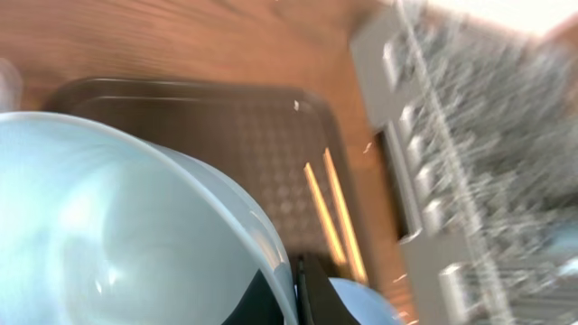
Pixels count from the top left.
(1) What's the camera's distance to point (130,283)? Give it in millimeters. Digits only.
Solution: 114
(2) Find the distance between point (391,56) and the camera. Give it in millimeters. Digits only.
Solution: 391
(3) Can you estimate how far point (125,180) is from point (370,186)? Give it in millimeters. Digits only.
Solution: 318
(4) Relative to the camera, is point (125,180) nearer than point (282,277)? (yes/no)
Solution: no
